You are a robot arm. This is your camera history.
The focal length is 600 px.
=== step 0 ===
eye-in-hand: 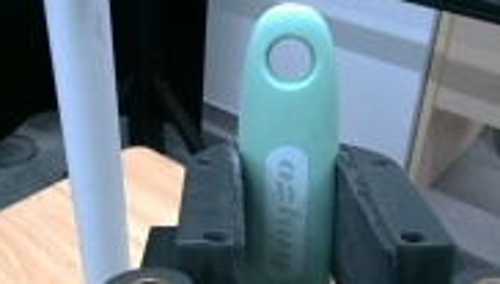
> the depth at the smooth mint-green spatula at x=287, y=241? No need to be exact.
0.1 m
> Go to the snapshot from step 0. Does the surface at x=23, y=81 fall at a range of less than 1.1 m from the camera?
no
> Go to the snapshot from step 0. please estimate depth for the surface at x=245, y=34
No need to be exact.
1.8 m
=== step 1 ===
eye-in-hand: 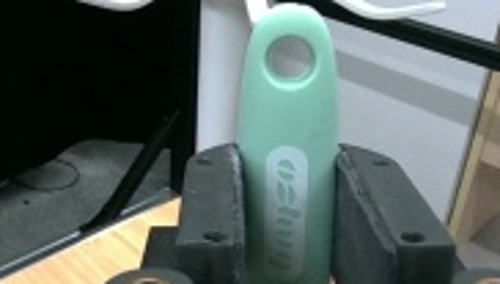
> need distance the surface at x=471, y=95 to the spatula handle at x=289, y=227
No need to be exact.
1.5 m
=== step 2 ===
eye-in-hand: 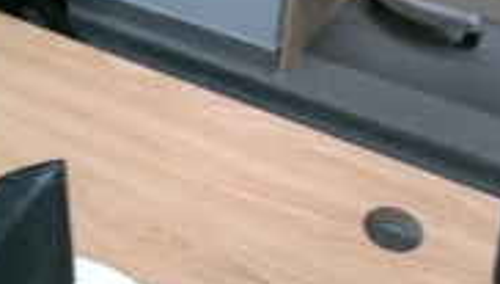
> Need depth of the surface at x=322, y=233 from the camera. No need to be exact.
0.5 m
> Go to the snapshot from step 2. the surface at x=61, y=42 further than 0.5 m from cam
yes
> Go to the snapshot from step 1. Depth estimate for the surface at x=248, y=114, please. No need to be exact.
0.1 m
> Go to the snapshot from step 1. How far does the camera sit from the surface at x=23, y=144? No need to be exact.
1.8 m
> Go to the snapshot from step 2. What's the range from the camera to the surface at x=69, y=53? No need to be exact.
0.7 m
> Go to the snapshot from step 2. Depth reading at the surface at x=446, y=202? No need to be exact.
0.5 m
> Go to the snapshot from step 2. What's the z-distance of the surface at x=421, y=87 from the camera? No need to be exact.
1.8 m
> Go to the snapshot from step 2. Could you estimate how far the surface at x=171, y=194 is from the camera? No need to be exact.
0.5 m
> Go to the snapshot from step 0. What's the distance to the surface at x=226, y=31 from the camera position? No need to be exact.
1.9 m
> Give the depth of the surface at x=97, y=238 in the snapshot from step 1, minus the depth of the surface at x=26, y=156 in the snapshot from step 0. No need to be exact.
-1.2 m
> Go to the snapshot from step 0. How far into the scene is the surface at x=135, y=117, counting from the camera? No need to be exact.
1.7 m
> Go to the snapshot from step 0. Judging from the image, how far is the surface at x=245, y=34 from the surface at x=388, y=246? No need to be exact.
1.8 m
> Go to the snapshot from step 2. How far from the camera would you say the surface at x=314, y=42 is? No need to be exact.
1.9 m
